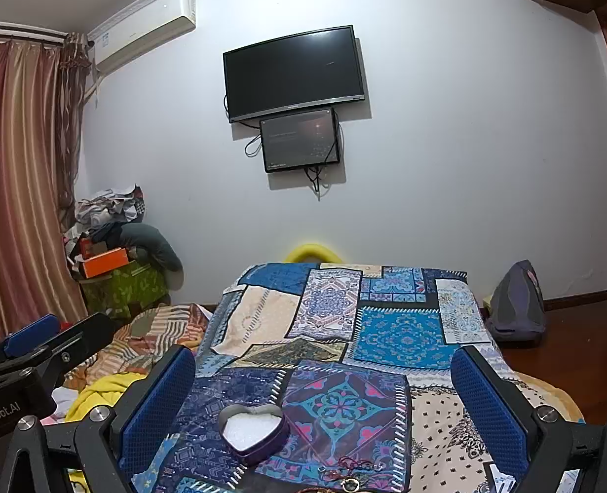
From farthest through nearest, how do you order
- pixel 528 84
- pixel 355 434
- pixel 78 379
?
pixel 528 84, pixel 78 379, pixel 355 434

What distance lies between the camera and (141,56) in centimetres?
162.2

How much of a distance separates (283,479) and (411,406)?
212 millimetres

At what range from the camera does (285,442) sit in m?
0.368

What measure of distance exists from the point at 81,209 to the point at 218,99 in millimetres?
1099

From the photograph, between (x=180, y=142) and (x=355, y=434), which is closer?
(x=355, y=434)

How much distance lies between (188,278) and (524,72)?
96.22 inches

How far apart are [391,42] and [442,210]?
3.166 ft

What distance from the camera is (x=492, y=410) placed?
69 millimetres

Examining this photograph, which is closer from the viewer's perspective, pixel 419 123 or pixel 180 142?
pixel 419 123

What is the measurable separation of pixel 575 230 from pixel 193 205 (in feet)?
7.766

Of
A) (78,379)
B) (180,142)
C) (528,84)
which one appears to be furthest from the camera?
(180,142)

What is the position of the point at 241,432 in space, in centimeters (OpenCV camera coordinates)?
(-9.1, 25.8, 36.5)

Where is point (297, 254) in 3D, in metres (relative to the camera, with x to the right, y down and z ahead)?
(-0.032, 0.047, 1.708)

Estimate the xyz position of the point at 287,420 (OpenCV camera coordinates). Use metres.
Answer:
(-0.027, 0.262, 0.408)

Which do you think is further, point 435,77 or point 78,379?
point 435,77

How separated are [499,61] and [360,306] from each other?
155.4 cm

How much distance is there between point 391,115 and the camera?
1.427 m

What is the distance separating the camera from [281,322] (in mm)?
815

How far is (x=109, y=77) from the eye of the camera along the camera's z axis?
5.601 ft

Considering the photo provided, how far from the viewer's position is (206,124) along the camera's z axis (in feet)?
5.402

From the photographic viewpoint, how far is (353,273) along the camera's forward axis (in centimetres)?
96.9

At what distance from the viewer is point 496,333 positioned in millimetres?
1262
